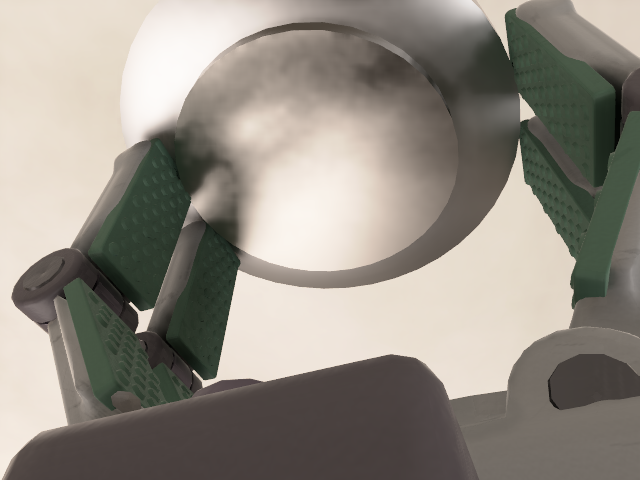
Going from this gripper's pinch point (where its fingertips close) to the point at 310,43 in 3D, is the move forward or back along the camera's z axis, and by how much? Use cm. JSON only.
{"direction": "back", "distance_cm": 2.3}

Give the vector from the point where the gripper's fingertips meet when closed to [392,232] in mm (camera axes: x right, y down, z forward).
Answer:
(13, 15, 13)

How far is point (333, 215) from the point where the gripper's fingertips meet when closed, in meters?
0.015

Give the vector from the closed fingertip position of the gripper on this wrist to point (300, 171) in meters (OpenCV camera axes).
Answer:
(-0.013, -0.001, 0.000)

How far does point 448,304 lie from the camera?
41.9 centimetres

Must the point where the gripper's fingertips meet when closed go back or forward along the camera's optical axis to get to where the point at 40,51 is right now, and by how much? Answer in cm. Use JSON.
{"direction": "forward", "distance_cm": 15.1}

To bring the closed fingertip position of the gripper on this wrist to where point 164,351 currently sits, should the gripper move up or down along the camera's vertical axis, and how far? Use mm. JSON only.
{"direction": "down", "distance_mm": 44}

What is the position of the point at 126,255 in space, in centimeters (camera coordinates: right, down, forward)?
(-4.3, 0.3, 11.0)

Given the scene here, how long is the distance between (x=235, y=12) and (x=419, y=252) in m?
0.089

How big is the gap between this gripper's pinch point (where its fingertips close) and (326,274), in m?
0.046

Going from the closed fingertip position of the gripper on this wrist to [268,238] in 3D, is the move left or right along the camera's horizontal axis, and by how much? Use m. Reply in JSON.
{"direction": "left", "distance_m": 0.024}

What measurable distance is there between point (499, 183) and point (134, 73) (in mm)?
103

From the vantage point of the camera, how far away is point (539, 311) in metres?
0.421

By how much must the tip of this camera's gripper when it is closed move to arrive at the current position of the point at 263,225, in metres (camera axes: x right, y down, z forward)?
(-0.025, 0.013, 0.014)

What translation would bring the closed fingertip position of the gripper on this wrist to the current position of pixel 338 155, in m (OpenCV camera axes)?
(-0.003, -0.005, -0.004)

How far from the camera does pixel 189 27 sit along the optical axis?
4.61 inches

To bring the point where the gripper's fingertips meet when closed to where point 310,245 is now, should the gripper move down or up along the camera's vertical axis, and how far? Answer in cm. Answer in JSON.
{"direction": "down", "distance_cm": 1.9}

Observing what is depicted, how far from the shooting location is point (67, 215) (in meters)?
0.366

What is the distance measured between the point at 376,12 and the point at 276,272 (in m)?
0.091

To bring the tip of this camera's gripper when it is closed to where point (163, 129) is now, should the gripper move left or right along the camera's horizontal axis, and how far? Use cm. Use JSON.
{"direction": "left", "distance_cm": 5.0}
